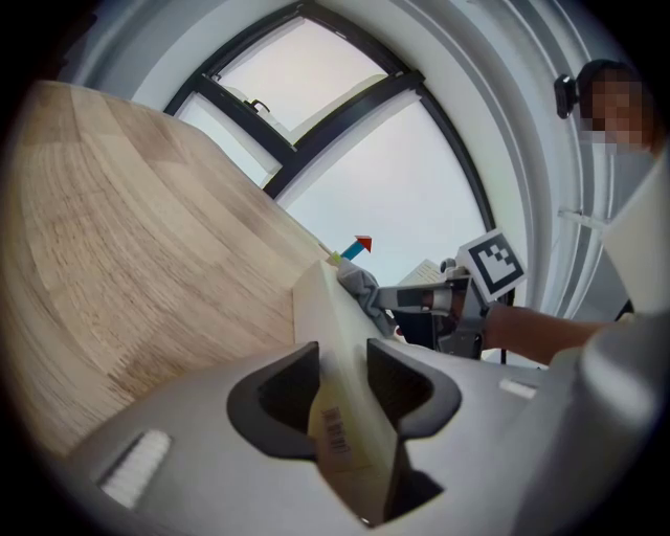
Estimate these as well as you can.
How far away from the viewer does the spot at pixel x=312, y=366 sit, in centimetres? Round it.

Around 10cm

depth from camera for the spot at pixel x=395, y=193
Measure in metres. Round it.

Around 0.82m

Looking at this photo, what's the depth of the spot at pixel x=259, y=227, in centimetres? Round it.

Around 25cm

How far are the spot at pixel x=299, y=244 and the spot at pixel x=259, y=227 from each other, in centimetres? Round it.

Around 12cm

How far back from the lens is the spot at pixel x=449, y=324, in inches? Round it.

Around 6in

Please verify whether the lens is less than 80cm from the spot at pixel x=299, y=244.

Yes

